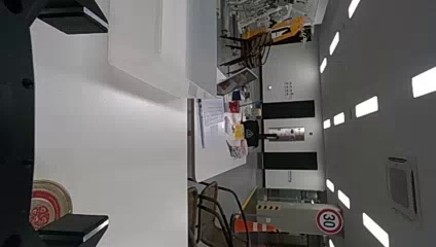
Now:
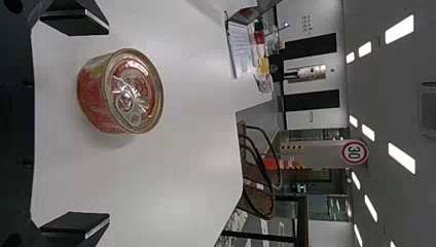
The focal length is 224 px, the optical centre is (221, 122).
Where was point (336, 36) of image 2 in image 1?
[315, 103]
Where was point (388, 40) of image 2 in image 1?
[358, 114]
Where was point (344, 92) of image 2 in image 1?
[322, 155]
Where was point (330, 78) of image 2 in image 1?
[308, 141]
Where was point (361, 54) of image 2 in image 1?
[336, 122]
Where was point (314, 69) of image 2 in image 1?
[293, 130]
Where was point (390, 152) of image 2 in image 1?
[364, 223]
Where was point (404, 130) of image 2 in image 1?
[376, 201]
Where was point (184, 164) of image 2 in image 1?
out of view
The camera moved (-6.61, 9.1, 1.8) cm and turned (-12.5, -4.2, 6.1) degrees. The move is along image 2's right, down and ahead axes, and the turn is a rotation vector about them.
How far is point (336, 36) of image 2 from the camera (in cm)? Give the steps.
Same point in image 1: (315, 103)
Lens distortion: small
With the camera's turn undone = (315, 103) rotated by (12.5, 4.2, -6.1) degrees = (335, 39)
Disparity in y = 39 - 36 = 3 px, too small to triangulate
Estimated depth ≈ 702.0 cm
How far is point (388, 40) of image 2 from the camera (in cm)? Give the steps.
Same point in image 1: (358, 114)
Lens distortion: small
With the camera's turn undone = (358, 114) rotated by (12.5, 4.2, -6.1) degrees = (383, 45)
Disparity in x = 383 - 388 = -5 px, too small to triangulate
Estimated depth ≈ 425.4 cm
